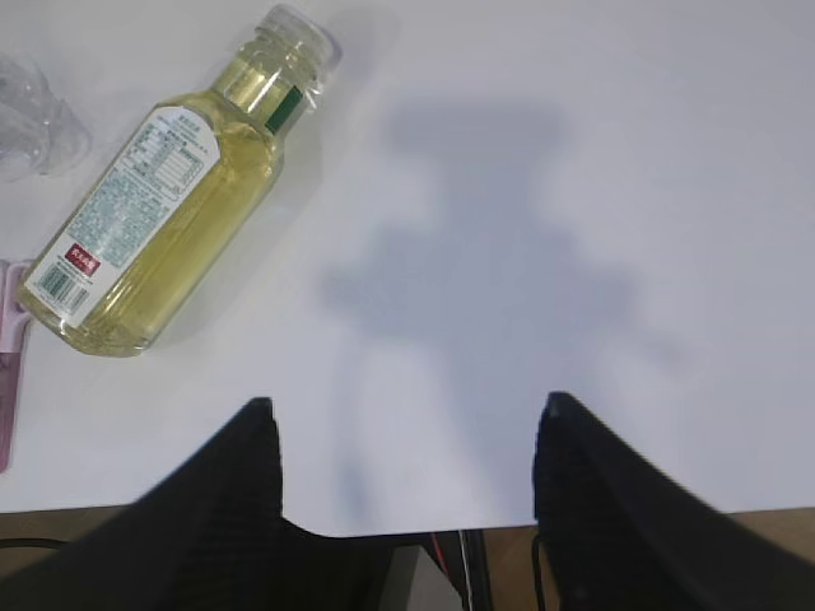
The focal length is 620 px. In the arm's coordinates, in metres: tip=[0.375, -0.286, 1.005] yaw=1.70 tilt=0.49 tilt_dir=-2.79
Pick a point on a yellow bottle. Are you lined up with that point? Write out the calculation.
Yellow bottle: at (120, 267)
Going straight down, the gripper lands at: (443, 349)
Gap right in the picture ≈ -0.155 m
Gap up in the picture ≈ 0.042 m
Picture right, in the arm's axes = (cos(yaw), sin(yaw)) = (cos(1.70), sin(1.70)) = (-0.129, 0.992)
Picture up, in the arm's axes = (-sin(yaw), cos(yaw)) = (-0.992, -0.129)
Move = gap right × picture right + gap up × picture up = -0.155 × (-0.129, 0.992) + 0.042 × (-0.992, -0.129) = (-0.022, -0.159) m
New position = tip + move = (0.375, -0.286) + (-0.022, -0.159) = (0.353, -0.445) m
Distance to move = √((-0.022)² + (-0.159)²) = 0.161 m
Lined up (within 0.02 m)? 0.161 ≥ 0.02, so no
